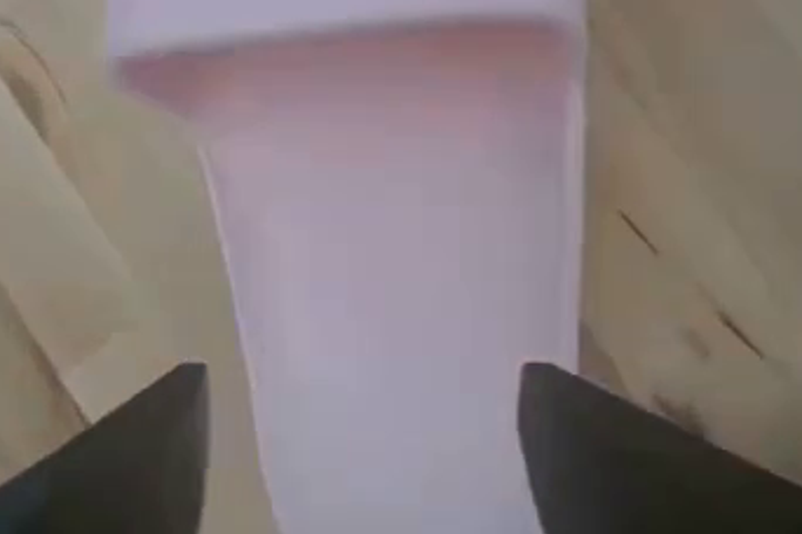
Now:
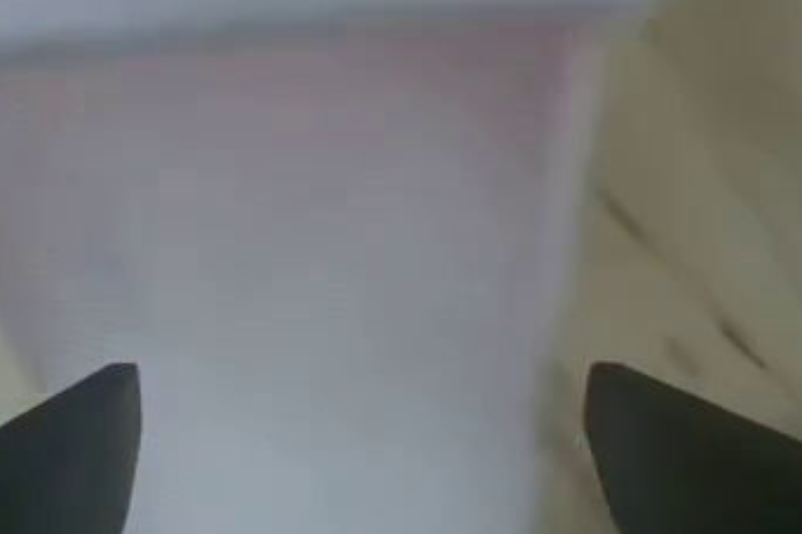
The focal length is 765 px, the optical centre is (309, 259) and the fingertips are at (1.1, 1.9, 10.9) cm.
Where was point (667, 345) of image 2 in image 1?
[684, 333]
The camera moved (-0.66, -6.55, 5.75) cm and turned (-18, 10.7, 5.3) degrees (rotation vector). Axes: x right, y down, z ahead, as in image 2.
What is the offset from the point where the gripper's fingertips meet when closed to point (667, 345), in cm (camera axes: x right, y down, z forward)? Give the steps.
In image 1: (684, 333)
Lens distortion: small
Corrected for the turn = (684, 333) rotated by (18, -10.7, -5.3) degrees = (520, 65)
Disparity in y = 65 − 345 = -280 px
Pixels from centre = 65 − 259 = -194 px
Depth = (focal length × move down − pixels from centre × move ahead) / disparity = (765 × (-6.55) − (-194) × 5.75) / (-280) = (-5010.75 − (-1115.5)) / (-280) = -3895.25 / (-280) = 13.9 cm
Right of the camera = (x − centre x) × depth / focal length = (667 − 309) × 13.9 / 765 = 6.5 cm
Down from the camera = (y − centre y) × depth / focal length = (345 − 259) × 13.9 / 765 = 1.6 cm
From the fingertips = (right, down, depth) − fingertips = (6.5, 1.6, 13.9) − (1.1, 1.9, 10.9) = (5.4, -0.3, 3.0) cm
Between the fingers? no
